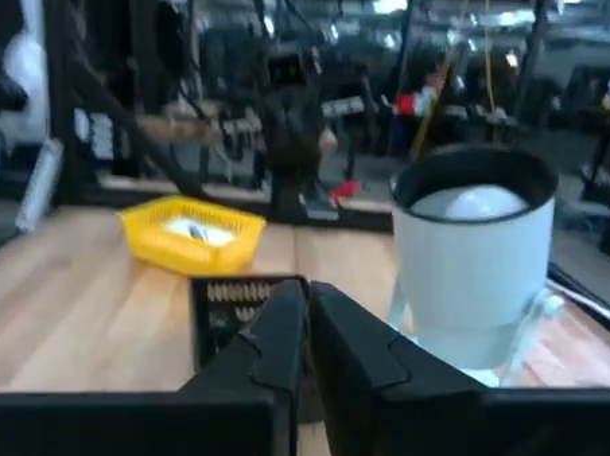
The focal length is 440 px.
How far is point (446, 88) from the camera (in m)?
3.488
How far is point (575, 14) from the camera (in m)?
3.320
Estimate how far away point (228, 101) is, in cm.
54.4
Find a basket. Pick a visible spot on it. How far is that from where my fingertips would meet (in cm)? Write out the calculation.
Where the fingertips would meet: at (314, 307), depth ≈ 10.9 cm
Basket: at (209, 252), depth ≈ 49.7 cm
Forward = object depth - fingertip depth = 49.7 - 10.9 = 38.8 cm
Right of the fingertips ≈ -8.1 cm
Down from the fingertips ≈ 0.4 cm
Straight-line distance = √(forward² + right² + down²) = √(38.8² + (-8.1)² + 0.4²) = 39.6 cm
